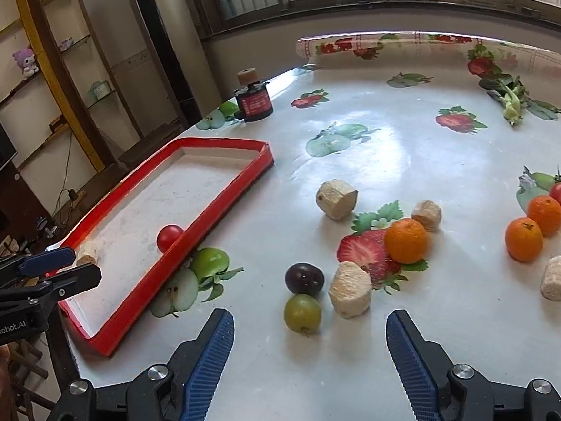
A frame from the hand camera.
- Is the x-value of the green fruit seen at <301, 308> larger than that of the small orange fruit seen at <407, 239> in the image?
= no
- Along the camera's left-right direction, which way would the small orange fruit seen at <407, 239> have to move to get closer to the green fruit seen at <301, 308>: right or left?
= left
